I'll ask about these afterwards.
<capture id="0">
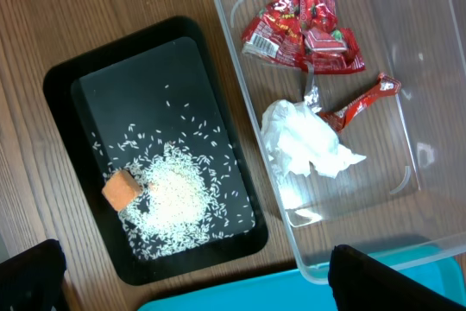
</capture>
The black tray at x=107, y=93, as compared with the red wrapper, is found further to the left in the image.
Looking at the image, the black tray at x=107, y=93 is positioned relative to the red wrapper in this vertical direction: down.
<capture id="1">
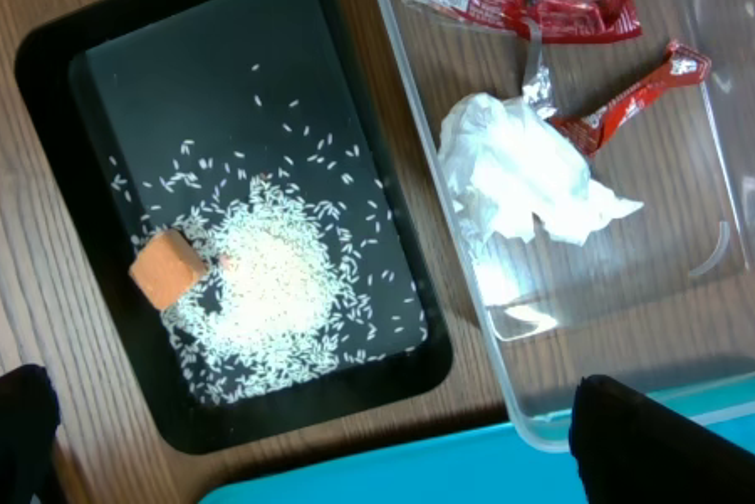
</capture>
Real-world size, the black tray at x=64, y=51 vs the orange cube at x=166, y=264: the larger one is the black tray.
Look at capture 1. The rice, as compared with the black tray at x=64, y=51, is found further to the right in the image.
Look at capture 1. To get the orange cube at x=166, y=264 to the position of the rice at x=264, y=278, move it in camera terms 58 mm right, 11 mm down and 18 mm forward.
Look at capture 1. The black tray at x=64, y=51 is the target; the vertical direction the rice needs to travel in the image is up.
